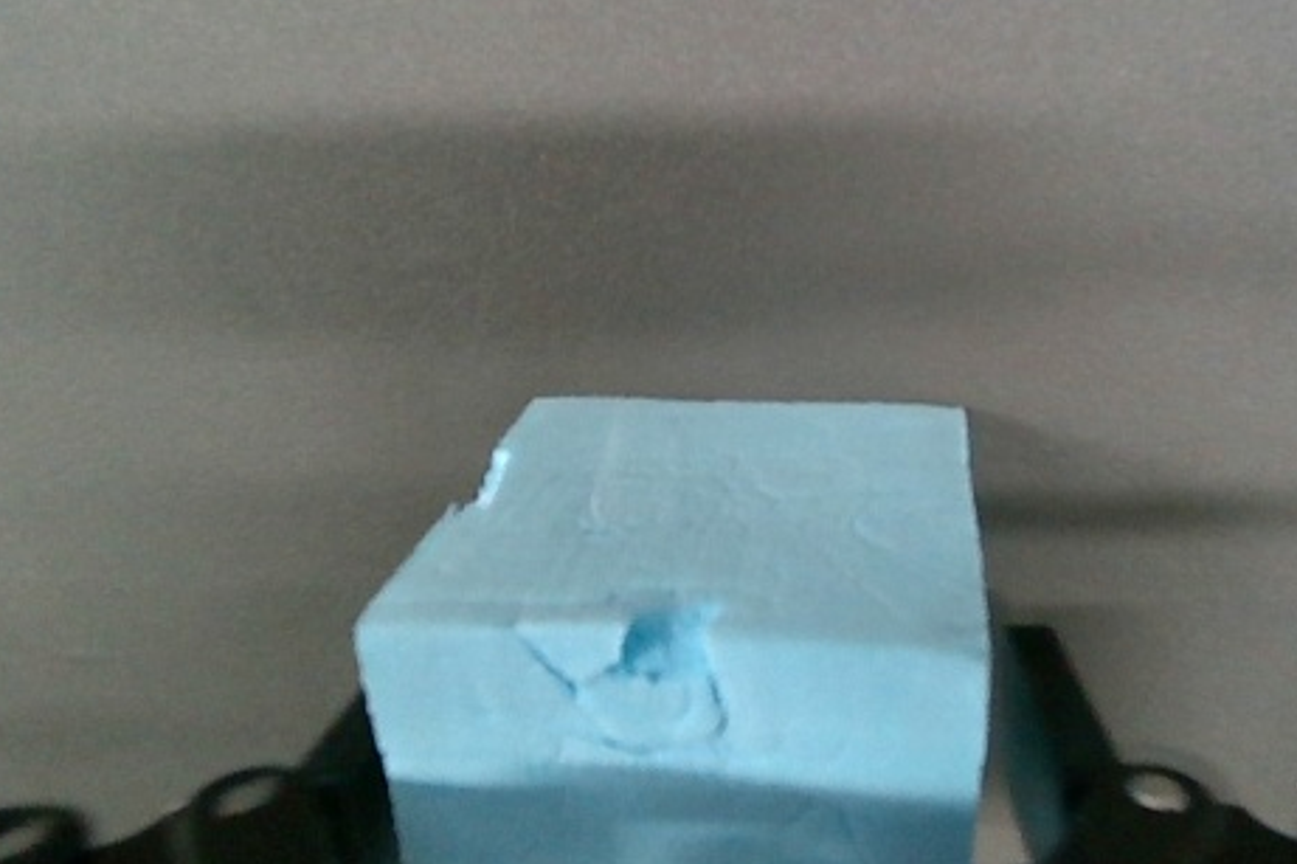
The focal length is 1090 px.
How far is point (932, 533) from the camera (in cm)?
12.3
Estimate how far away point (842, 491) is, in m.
0.131
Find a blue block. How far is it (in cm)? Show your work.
Pixel: (676, 671)
Endpoints: (364, 682), (986, 682)
Apparent span = 986 - 364 = 622 px
Actual span ~ 6.2 cm
Distance = focal length * actual span / apparent span = 1090 * 6.2 / 622 = 10.9 cm
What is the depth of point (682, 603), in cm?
10.9
